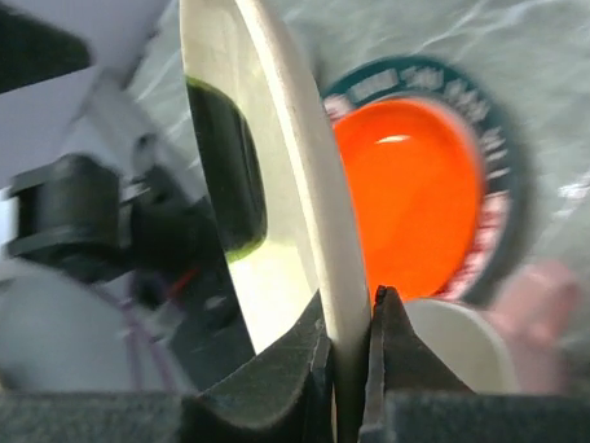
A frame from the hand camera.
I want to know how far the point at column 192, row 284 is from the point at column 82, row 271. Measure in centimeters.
Taking depth into account, the point at column 192, row 284 and the point at column 82, row 271 are 10.2 cm apart.
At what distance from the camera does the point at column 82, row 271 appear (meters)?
From the viewpoint of this photo, the point at column 82, row 271 is 0.458 m away.
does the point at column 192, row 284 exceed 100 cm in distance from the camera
No.
